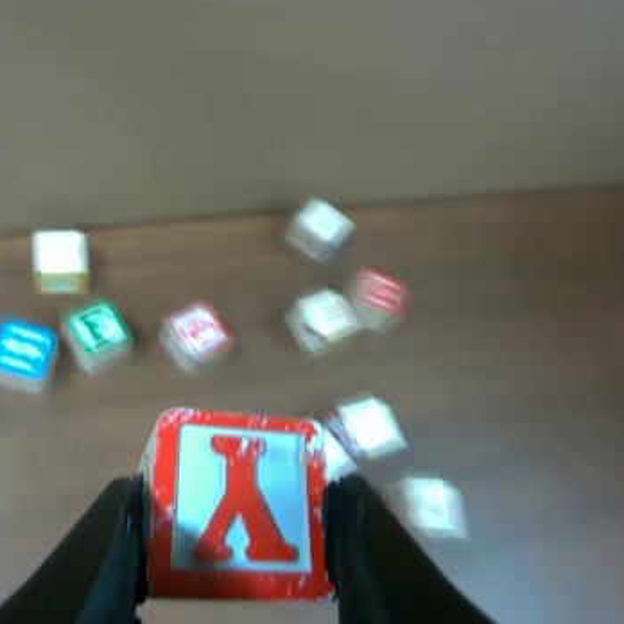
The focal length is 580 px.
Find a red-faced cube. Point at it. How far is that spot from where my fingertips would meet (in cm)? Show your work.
Where the fingertips would meet: at (238, 508), depth ~ 9.5 cm
Red-faced cube: at (232, 463), depth ~ 9.8 cm
Ahead = object depth - fingertip depth = 9.8 - 9.5 = 0.3 cm
Right of the fingertips ~ -0.1 cm
Down from the fingertips ~ -0.7 cm
Straight-line distance = sqrt(ahead**2 + right**2 + down**2) = sqrt(0.3**2 + (-0.1)**2 + (-0.7)**2) = 0.8 cm
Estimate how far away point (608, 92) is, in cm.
46.1
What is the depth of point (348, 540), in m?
0.083
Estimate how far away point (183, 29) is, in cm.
30.1
